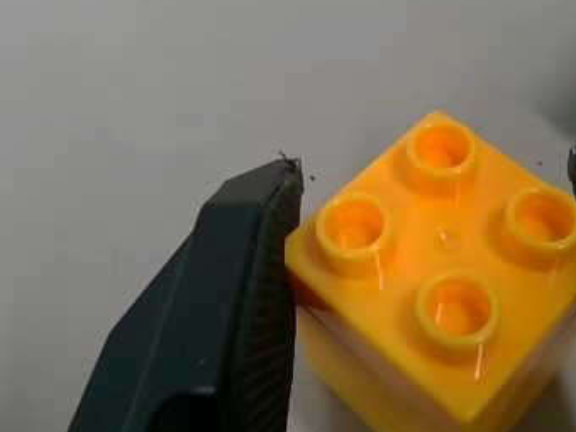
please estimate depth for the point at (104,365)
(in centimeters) 6.8 centimetres
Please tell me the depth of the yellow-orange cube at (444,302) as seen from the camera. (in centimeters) 7.9 centimetres
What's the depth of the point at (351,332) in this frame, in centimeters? 8.2 centimetres
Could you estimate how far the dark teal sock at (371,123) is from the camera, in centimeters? dark teal sock not found
